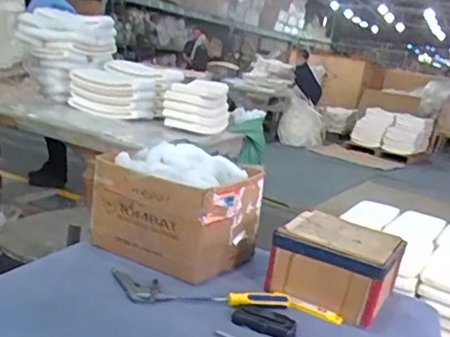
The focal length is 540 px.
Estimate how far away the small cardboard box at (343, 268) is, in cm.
106.5
